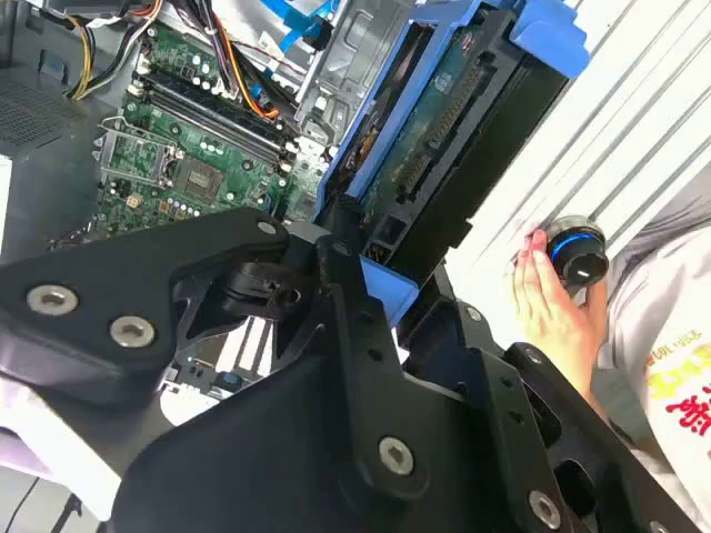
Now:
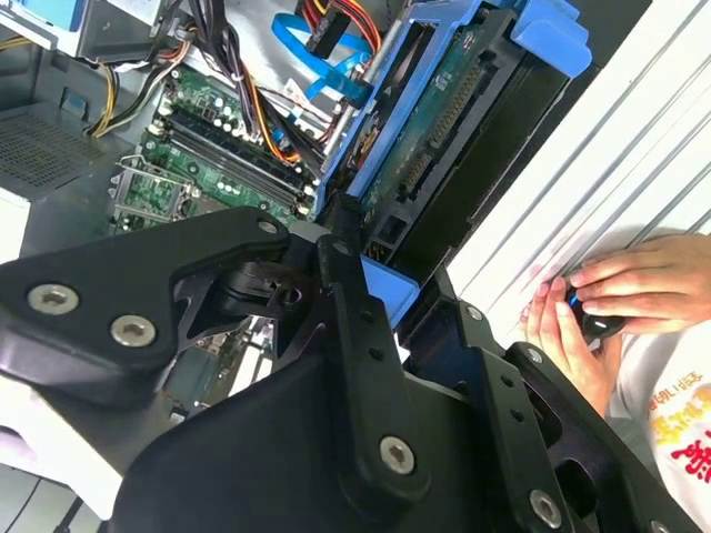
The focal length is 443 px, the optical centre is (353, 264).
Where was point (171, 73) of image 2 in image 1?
[147, 32]
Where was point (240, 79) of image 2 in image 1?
[214, 32]
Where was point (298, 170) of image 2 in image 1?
[279, 127]
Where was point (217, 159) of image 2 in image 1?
[198, 118]
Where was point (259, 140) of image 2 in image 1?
[238, 97]
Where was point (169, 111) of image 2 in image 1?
[147, 70]
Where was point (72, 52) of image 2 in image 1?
[39, 3]
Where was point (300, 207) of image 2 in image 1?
[283, 164]
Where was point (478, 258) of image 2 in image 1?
hidden
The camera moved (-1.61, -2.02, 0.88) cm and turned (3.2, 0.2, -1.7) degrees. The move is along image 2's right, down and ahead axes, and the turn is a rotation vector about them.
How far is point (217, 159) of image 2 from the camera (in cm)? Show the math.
Same point in image 1: (198, 118)
Lens distortion: small
With the camera's turn undone = (198, 118) rotated by (-3.2, -0.2, 1.7) degrees = (203, 140)
Parallax in y = 140 - 159 = -19 px
Pixels from centre = 140 - 264 = -124 px
Depth = (focal length * move down - pixels from centre * move ahead) / parallax = (443 * (-2.02) - (-124) * 0.88) / (-19) = (-894.86 - (-109.12)) / (-19) = -785.74 / (-19) = 41.4 cm
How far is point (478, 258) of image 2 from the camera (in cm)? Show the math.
Same point in image 1: hidden, so can't triangulate
Depth ≈ 47.8 cm
